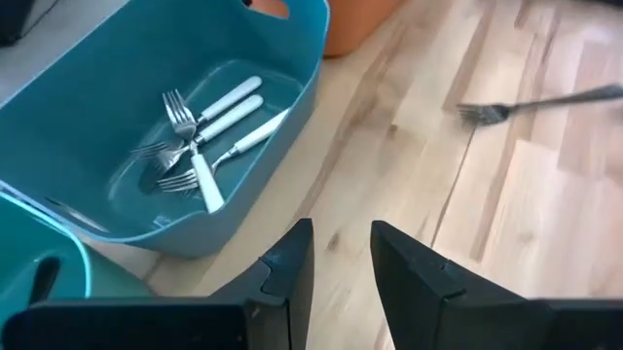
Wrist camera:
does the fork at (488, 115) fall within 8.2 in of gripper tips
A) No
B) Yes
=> A
